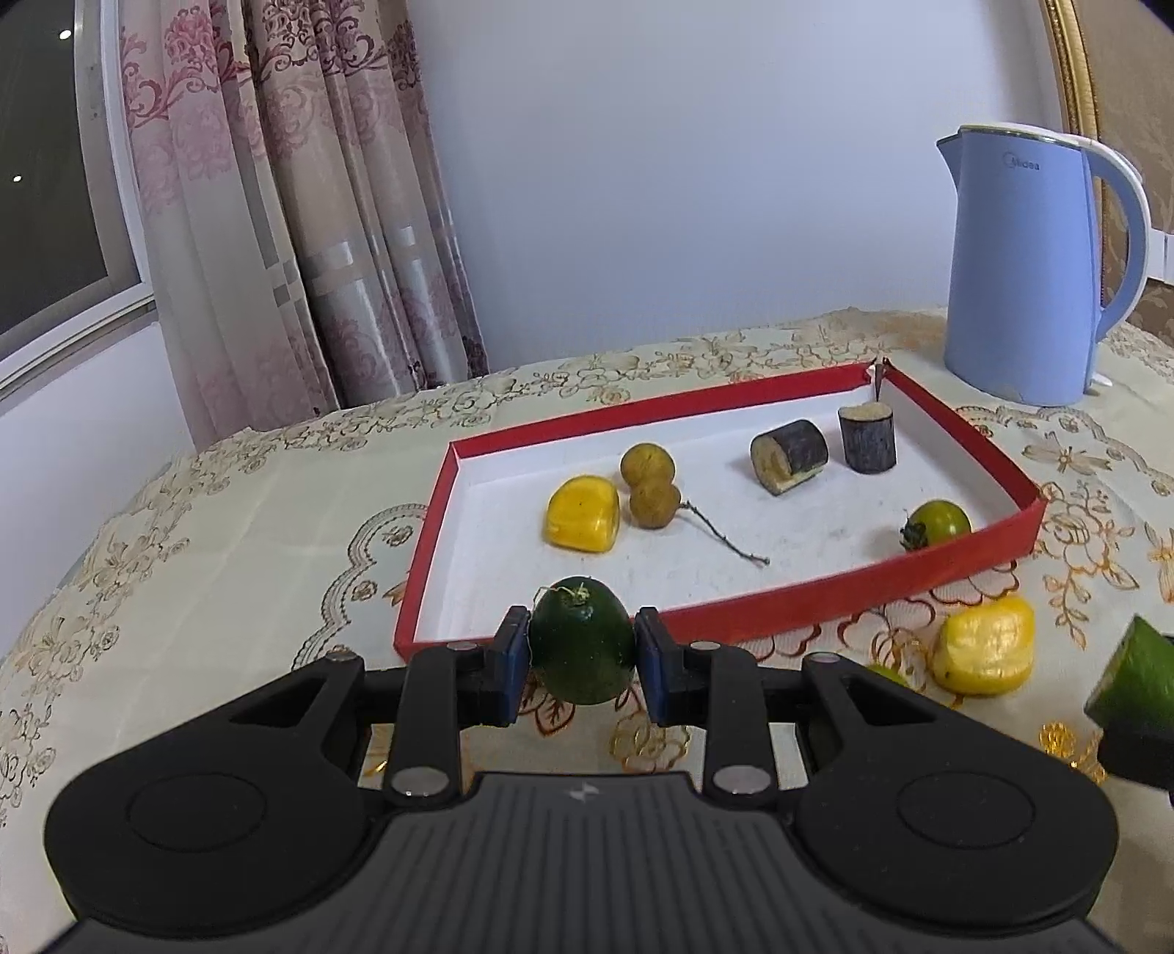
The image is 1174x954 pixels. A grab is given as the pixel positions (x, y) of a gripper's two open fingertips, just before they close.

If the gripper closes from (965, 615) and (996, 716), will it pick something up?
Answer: Yes

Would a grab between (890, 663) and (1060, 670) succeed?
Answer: Yes

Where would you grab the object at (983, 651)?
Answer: [[894, 651], [1057, 670]]

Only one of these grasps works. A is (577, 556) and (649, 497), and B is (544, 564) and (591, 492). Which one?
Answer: B

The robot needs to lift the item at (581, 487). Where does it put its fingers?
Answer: [[543, 572], [623, 487]]

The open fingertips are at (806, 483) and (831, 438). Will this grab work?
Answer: No

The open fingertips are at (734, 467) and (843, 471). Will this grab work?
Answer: Yes

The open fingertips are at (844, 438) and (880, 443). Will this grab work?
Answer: No

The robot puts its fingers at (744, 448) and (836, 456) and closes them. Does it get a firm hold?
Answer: No

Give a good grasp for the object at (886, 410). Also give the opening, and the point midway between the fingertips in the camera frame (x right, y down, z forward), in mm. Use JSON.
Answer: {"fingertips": [[819, 445], [909, 456]], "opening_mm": 60, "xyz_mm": [176, -24, 310]}

